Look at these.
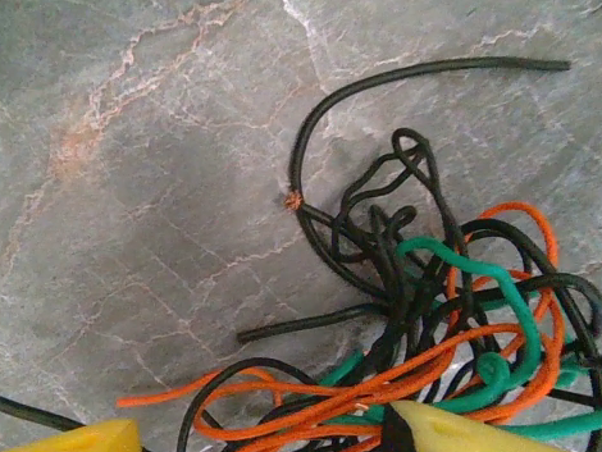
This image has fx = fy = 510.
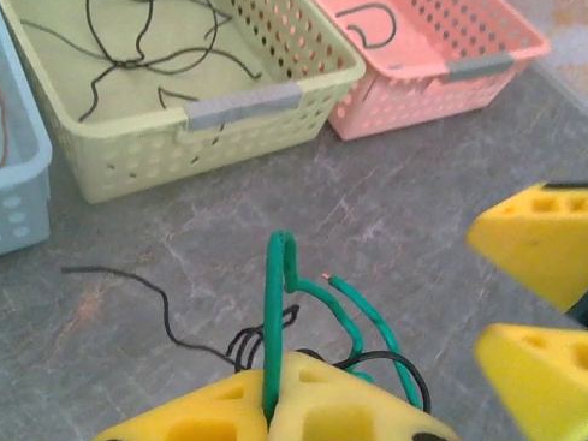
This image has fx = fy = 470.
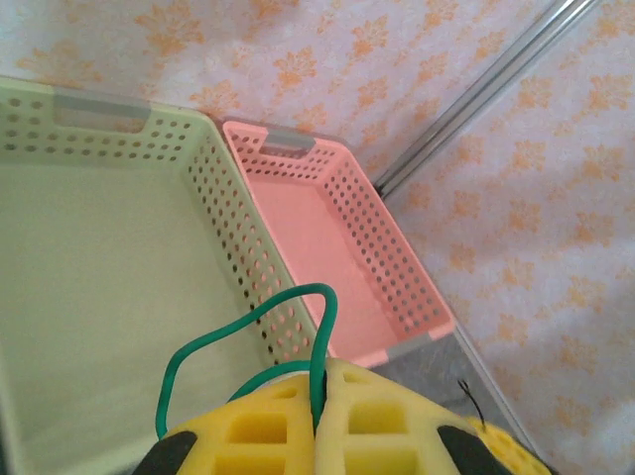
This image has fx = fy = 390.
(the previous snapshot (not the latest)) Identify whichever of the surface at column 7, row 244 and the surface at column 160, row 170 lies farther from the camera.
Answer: the surface at column 160, row 170
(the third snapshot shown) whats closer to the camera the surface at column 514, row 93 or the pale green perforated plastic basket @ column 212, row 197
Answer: the pale green perforated plastic basket @ column 212, row 197
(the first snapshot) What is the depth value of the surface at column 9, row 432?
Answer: about 11.8cm
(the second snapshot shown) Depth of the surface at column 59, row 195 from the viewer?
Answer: about 30.0cm
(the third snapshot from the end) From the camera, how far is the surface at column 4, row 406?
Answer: about 11.4cm
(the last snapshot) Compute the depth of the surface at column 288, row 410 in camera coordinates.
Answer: about 6.8cm
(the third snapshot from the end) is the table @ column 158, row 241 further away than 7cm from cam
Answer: yes
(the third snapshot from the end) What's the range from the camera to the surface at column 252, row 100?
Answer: about 12.2cm
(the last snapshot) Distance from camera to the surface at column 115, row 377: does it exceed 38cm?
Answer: no
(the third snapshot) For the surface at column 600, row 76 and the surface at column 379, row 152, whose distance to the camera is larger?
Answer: the surface at column 379, row 152
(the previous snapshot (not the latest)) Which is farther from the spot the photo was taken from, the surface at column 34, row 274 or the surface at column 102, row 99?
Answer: the surface at column 102, row 99
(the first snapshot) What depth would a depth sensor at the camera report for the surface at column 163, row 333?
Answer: about 12.4cm
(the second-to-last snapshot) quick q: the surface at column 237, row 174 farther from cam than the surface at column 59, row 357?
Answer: yes
